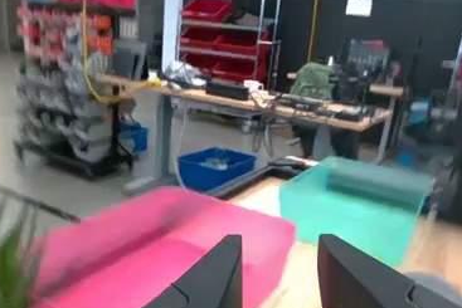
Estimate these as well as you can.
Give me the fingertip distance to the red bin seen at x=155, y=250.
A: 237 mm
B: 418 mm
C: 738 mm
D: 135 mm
B
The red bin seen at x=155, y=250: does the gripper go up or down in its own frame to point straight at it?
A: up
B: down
B
